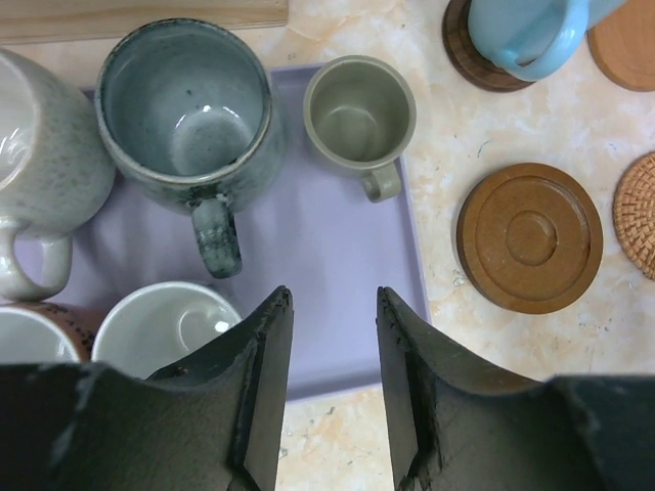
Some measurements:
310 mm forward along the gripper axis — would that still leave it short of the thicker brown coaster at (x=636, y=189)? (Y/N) N
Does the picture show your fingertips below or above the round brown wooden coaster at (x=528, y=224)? below
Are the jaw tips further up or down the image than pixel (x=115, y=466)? up
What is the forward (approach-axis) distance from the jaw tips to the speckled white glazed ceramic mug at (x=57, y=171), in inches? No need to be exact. 3 in
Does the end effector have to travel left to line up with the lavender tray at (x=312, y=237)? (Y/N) Y
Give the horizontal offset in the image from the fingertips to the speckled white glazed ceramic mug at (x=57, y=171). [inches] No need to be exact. 5 in left
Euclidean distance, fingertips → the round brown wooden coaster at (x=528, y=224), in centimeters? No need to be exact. 20 cm
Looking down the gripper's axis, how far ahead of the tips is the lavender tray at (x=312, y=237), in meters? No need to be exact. 0.10 m
